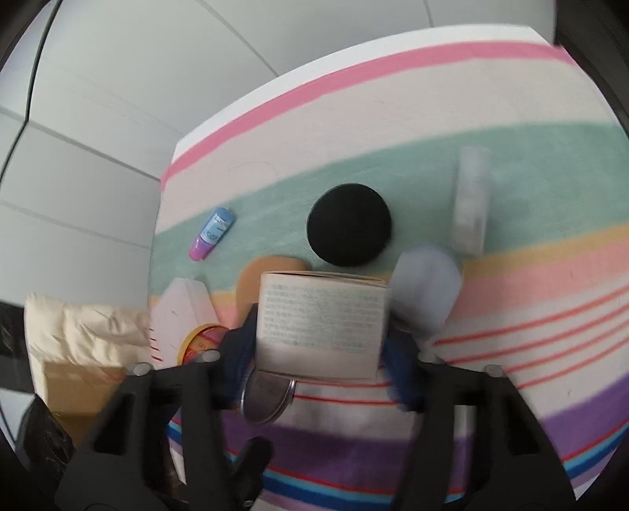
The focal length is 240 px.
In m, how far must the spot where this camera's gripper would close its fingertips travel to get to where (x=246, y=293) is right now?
0.063

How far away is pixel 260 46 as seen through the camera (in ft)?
1.515

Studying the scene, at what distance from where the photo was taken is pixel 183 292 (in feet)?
0.596

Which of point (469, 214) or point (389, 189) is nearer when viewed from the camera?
point (469, 214)

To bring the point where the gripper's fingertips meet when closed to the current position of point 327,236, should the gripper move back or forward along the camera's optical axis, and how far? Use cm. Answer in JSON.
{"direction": "forward", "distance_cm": 2.0}

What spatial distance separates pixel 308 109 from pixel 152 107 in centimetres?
78.2

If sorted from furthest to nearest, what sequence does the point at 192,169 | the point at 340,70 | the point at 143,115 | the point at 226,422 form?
the point at 143,115
the point at 192,169
the point at 340,70
the point at 226,422

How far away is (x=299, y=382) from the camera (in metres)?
0.145

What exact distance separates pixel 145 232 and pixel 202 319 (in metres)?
1.130

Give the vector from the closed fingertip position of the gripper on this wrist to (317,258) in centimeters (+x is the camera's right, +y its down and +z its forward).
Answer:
(0.0, -3.0, 2.9)

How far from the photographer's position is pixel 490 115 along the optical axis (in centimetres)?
11.8

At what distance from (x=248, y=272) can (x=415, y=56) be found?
0.781ft

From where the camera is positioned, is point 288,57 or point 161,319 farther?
point 288,57

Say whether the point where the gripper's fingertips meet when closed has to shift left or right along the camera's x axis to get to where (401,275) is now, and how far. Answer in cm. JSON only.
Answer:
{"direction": "right", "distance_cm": 4.0}

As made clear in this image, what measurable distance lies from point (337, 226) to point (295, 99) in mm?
149

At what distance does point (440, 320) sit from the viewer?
9.9 centimetres

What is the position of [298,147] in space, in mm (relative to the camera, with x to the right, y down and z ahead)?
(-14, -83, 188)

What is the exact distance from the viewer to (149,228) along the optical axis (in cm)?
102.1

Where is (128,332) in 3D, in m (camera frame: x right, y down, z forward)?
(-0.262, 0.118, 0.250)

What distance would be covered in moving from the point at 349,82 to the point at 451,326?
0.208 m

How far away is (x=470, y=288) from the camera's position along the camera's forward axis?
0.364ft

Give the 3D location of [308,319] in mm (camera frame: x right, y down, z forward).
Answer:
(-3, 28, 92)

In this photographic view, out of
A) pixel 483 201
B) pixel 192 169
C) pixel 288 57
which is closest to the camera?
pixel 483 201

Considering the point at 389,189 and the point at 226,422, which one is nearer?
the point at 389,189

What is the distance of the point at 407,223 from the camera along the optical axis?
0.135m

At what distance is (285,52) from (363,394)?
0.723 m

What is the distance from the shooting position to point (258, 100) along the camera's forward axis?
236 millimetres
